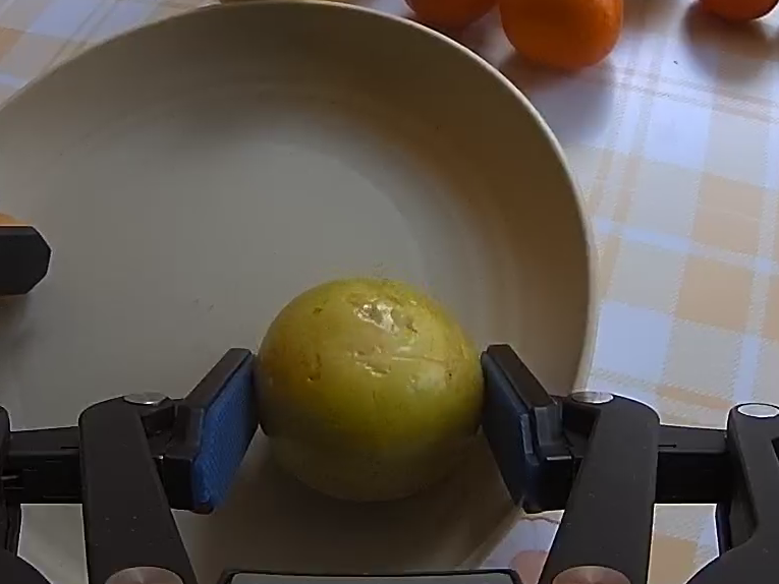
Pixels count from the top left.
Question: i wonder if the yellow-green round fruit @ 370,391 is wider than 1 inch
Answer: yes

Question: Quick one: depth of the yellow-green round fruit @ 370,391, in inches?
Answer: roughly 4.6 inches

